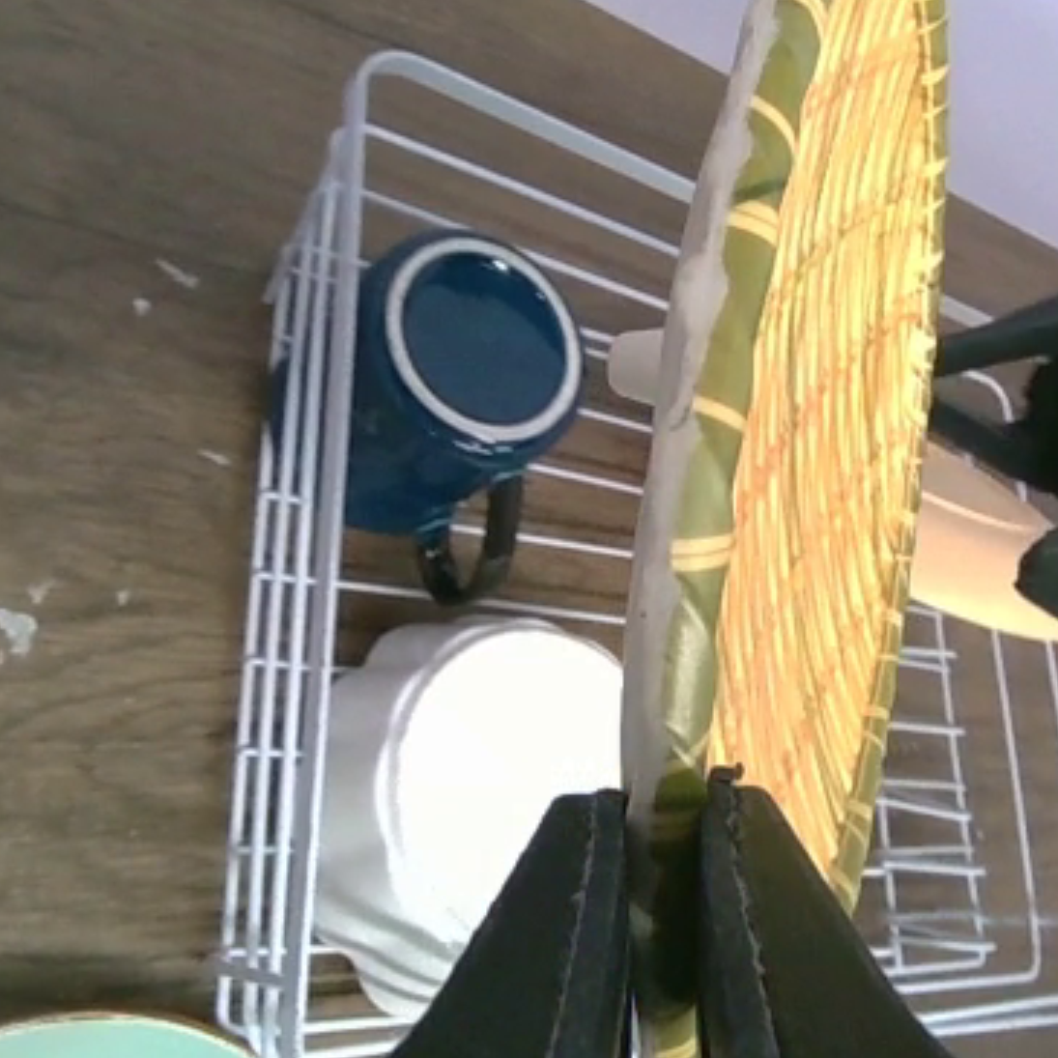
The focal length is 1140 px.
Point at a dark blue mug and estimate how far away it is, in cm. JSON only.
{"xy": [465, 337], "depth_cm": 36.6}
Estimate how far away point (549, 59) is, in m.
0.59
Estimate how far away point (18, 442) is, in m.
0.36
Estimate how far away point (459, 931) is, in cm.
33.8
